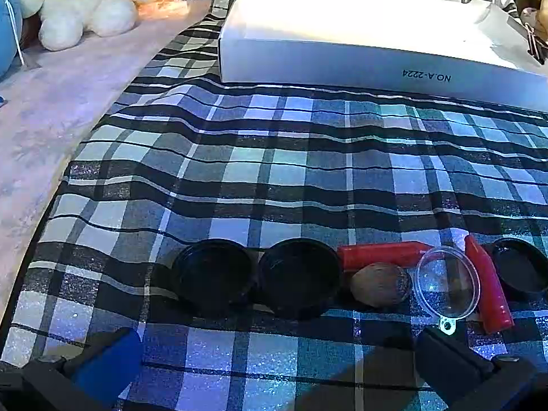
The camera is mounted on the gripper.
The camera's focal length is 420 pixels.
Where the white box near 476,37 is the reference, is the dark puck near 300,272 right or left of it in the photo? left
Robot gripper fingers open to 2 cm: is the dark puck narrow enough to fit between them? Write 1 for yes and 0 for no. 0
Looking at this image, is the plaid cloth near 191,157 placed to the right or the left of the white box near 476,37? left
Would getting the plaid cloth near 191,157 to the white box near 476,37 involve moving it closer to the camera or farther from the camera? farther
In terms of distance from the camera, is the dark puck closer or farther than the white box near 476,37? closer
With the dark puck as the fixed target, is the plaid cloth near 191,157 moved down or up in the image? down
